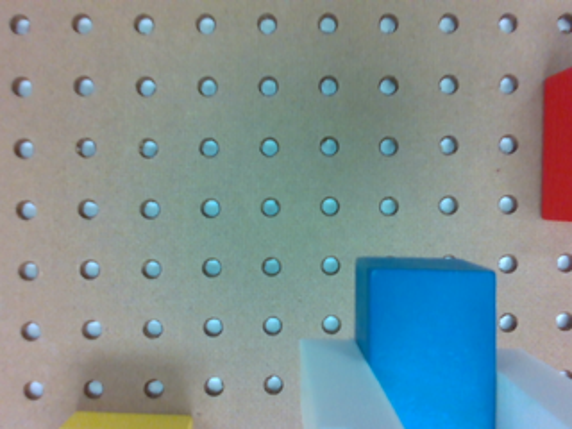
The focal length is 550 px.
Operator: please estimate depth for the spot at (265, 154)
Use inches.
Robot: 9.2 inches.
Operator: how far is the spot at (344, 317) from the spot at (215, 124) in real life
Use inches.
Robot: 3.9 inches.
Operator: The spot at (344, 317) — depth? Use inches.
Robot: 9.2 inches.
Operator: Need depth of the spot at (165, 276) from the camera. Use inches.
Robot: 9.1 inches.
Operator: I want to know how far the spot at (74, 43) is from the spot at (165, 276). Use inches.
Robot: 4.0 inches.
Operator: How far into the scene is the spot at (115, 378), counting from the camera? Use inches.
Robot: 9.2 inches.
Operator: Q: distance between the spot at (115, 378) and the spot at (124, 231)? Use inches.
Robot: 2.4 inches.
